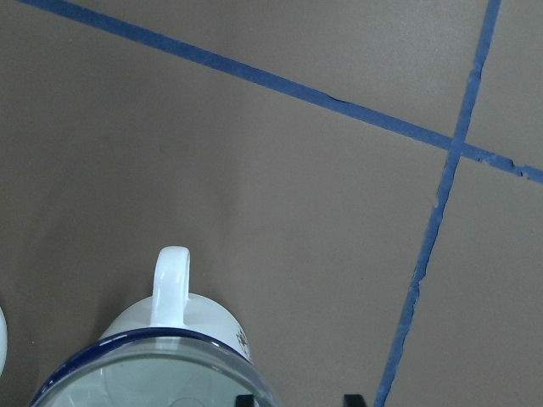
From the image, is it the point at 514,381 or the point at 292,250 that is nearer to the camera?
the point at 292,250

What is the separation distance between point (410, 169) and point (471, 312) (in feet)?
0.385

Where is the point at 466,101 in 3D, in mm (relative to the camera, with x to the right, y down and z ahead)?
(143, -76, 289)

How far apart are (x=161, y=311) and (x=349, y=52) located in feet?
0.688

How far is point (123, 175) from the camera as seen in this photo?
0.254 m

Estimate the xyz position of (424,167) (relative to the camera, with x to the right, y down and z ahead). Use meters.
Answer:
(0.111, -0.027, 0.285)

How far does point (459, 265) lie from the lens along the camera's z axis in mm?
291

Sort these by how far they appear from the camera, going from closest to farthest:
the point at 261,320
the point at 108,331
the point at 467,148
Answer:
the point at 108,331 < the point at 261,320 < the point at 467,148

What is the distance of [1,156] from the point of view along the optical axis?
24.3 cm

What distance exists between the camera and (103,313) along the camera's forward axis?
0.254m

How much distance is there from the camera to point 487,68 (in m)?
0.290

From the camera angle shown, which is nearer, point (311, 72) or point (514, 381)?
point (311, 72)

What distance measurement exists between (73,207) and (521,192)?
318 mm

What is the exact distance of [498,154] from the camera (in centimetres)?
29.4

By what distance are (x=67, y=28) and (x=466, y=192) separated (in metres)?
0.294

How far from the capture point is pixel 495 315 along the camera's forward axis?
29.6 cm

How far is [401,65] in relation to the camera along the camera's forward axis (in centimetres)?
28.0

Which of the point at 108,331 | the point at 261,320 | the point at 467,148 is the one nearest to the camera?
the point at 108,331

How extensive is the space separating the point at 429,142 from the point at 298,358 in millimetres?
180

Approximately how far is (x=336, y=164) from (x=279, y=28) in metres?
0.100

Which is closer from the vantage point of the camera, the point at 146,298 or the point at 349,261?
the point at 146,298

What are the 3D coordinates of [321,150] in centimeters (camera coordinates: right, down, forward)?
(3.5, -3.8, 27.3)

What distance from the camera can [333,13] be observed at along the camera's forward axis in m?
0.272
